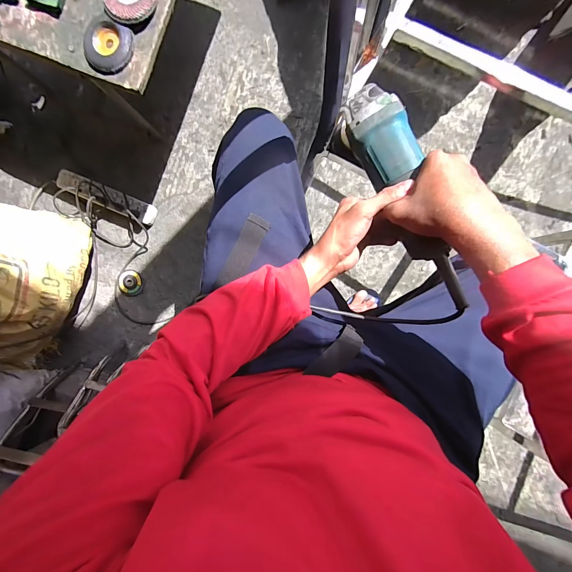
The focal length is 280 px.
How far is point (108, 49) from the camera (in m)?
0.506
